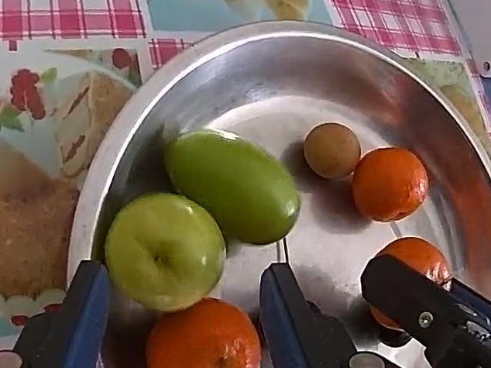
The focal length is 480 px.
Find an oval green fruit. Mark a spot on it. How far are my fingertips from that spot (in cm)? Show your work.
Where the fingertips would meet: pixel (178, 272), depth ≈ 13.1 cm
Oval green fruit: pixel (233, 187), depth ≈ 17.1 cm
Forward = object depth − fingertip depth = 17.1 − 13.1 = 4.0 cm
Right of the fingertips ≈ 2.0 cm
Down from the fingertips ≈ -2.1 cm
Total distance = √(forward² + right² + down²) = √(4.0² + 2.0² + (-2.1)²) = 4.9 cm
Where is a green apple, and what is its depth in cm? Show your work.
Location: (166, 250)
Edges: (142, 196), (187, 308)
Apparent span = √((187 − 142)² + (308 − 196)²) = 121 px
True span ≈ 3.6 cm
Depth = focal length × true span ÷ apparent span = 480 × 3.6 ÷ 121 = 14.3 cm
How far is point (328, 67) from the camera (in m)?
0.22
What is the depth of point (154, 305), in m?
0.14
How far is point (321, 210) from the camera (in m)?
0.22
